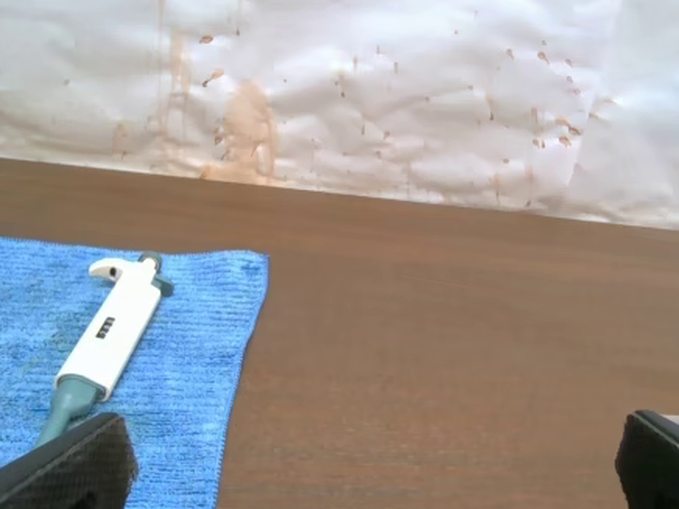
Query: I want to know how far pixel <464, 28> is from the camera. (Unit: cm) No need to be exact. Return JSON.
Result: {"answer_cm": 53}
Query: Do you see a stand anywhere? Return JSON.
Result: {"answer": false}
Query: What is the depth value of the stained white wall seen at <390, 84>, in cm? No need to be exact. Return JSON.
Result: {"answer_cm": 56}
